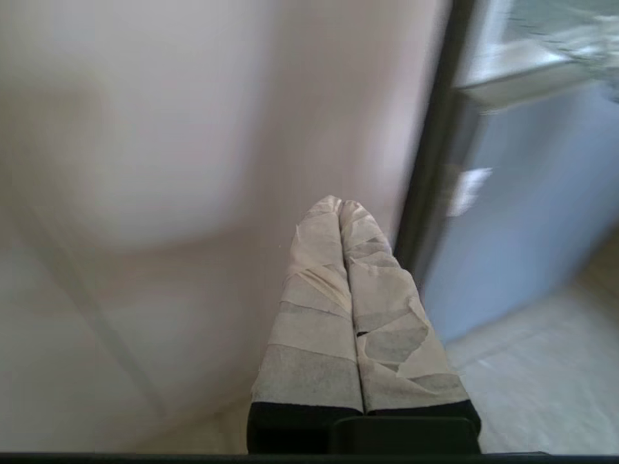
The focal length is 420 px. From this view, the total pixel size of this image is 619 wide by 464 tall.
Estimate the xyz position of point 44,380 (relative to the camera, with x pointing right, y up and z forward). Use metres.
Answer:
(-0.417, -0.233, 0.657)

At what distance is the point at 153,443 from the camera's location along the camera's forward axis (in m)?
0.996

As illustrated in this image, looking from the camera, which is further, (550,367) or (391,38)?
(550,367)

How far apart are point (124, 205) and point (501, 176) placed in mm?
542

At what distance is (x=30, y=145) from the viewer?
1.309 feet

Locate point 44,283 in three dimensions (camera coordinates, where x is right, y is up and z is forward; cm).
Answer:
(-33.0, -6.3, 52.2)

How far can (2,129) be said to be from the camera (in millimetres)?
378

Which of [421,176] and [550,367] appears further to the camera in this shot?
[550,367]

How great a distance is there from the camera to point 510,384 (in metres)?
1.127

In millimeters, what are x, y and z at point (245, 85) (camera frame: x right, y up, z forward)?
(-69, 157, 456)

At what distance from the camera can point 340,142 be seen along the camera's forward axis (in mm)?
581

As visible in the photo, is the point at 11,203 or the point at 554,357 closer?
the point at 11,203

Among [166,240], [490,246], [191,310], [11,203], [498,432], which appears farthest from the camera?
[498,432]

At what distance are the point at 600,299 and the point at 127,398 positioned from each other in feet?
4.392

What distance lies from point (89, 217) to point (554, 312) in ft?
4.208

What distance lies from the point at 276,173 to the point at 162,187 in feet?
0.485

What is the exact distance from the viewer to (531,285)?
1142mm

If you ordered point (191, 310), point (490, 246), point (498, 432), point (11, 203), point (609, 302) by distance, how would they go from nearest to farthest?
point (11, 203), point (191, 310), point (490, 246), point (498, 432), point (609, 302)

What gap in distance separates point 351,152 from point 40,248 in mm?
408

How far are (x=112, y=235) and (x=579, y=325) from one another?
128.8 cm

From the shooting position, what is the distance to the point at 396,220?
0.785m

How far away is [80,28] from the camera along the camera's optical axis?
0.350 metres

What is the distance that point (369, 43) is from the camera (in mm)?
489
